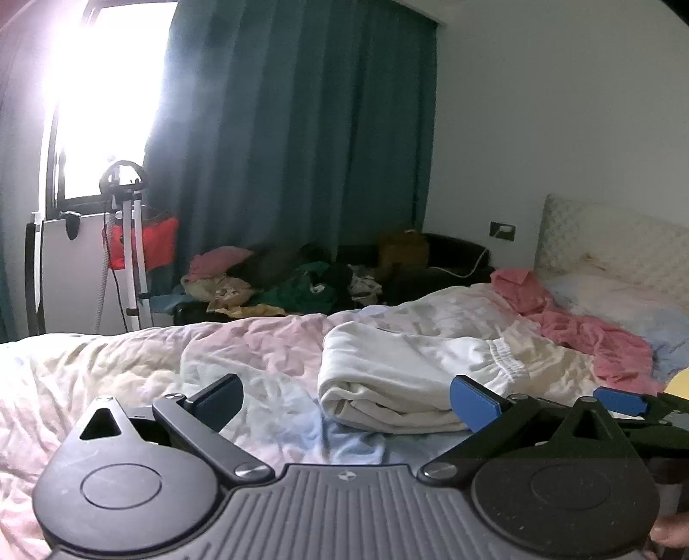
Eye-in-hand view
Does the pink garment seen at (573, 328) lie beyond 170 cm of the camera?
no
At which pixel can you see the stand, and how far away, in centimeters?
(129, 250), 98.5 cm
